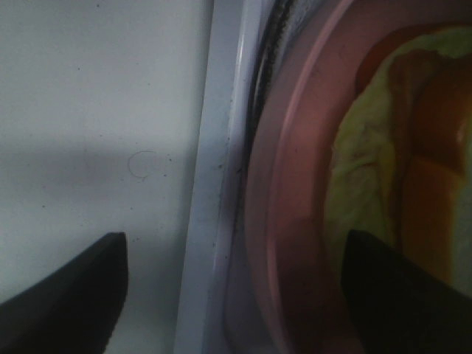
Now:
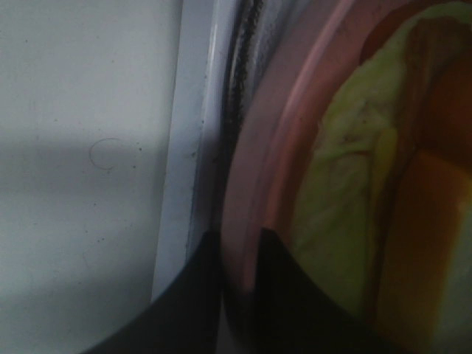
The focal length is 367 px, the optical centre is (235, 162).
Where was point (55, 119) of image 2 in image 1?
[100, 134]
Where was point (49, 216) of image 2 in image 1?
[93, 218]
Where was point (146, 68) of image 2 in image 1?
[177, 89]
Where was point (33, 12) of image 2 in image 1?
[84, 43]
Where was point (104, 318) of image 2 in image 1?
[137, 310]
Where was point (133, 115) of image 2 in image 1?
[165, 130]
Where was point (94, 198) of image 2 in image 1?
[131, 202]
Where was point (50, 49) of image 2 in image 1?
[97, 75]
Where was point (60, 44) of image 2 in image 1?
[105, 70]
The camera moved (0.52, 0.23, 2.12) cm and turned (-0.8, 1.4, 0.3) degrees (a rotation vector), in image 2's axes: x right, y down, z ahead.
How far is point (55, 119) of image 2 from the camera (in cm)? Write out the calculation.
Match in image 1: (100, 134)
Lens distortion: small
Without the rotation = (100, 134) rotated by (0.8, -1.4, -0.3) degrees = (89, 129)
Parallax in x = 89 - 55 = 34 px
Pixels from centre = 89 - 235 = -146 px
Depth = (focal length · move right - pixels from centre · move ahead) / parallax = (367 · 0.52 - (-146) · 2.12) / 34 = (190.84 - (-309.52)) / 34 = 500.36 / 34 = 14.7 cm
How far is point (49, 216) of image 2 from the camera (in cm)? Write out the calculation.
Match in image 1: (93, 218)
Lens distortion: small
Without the rotation = (93, 218) rotated by (0.8, -1.4, -0.3) degrees = (83, 214)
Parallax in x = 83 - 49 = 34 px
Pixels from centre = 83 - 235 = -152 px
Depth = (focal length · move right - pixels from centre · move ahead) / parallax = (367 · 0.52 - (-152) · 2.12) / 34 = (190.84 - (-322.24)) / 34 = 513.08 / 34 = 15.1 cm
